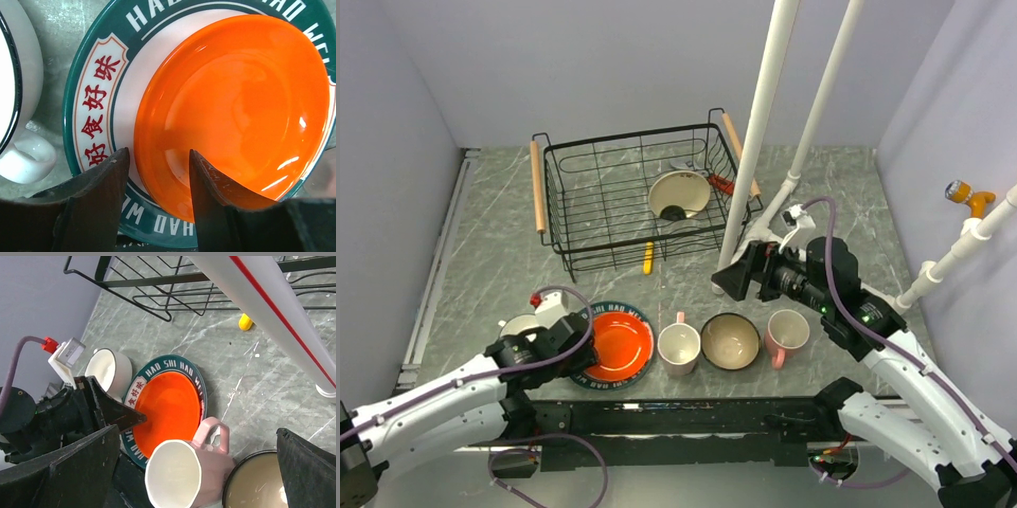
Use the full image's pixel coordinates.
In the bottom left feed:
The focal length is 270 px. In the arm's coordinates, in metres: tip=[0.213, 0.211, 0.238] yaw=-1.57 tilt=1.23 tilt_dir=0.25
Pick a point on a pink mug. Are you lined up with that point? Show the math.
Pink mug: at (187, 480)
Spot straight below the gripper: (309, 456)
Offset right in the image ~ -0.129 m
Offset up in the image ~ -0.029 m
Image right, in the arm's axes = (cos(yaw), sin(yaw)) = (cos(-1.57), sin(-1.57)) = (0.001, -1.000)
Image up, in the arm's axes = (-sin(yaw), cos(yaw)) = (1.000, 0.001)
Move = offset right * image right + offset up * image up = -0.129 * (0.001, -1.000) + (-0.029) * (1.000, 0.001) = (-0.029, 0.129) m
Target = tip + move = (0.213, 0.211) + (-0.029, 0.129) = (0.184, 0.340) m
Distance to move = sqrt((-0.029)**2 + 0.129**2) = 0.132 m
Lined up (within 0.02 m)? 0.132 >= 0.02, so no
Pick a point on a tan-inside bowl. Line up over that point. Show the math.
Tan-inside bowl: at (254, 505)
Spot straight below the gripper: (309, 456)
Offset right in the image ~ -0.060 m
Offset up in the image ~ -0.058 m
Image right, in the arm's axes = (cos(yaw), sin(yaw)) = (cos(-1.57), sin(-1.57)) = (0.001, -1.000)
Image up, in the arm's axes = (-sin(yaw), cos(yaw)) = (1.000, 0.001)
Move = offset right * image right + offset up * image up = -0.060 * (0.001, -1.000) + (-0.058) * (1.000, 0.001) = (-0.058, 0.060) m
Target = tip + move = (0.213, 0.211) + (-0.058, 0.060) = (0.155, 0.271) m
Distance to move = sqrt((-0.058)**2 + 0.060**2) = 0.083 m
Lined up before moving (within 0.02 m)? 0.083 >= 0.02, so no
